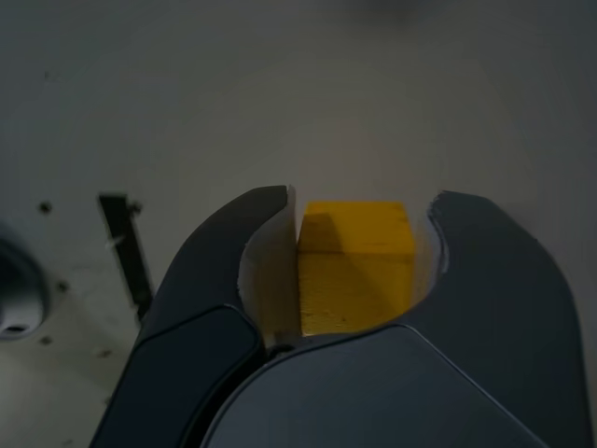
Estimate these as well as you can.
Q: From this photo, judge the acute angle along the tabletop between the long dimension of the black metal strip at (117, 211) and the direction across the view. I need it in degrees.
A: 87
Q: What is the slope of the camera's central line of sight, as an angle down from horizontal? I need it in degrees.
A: 61
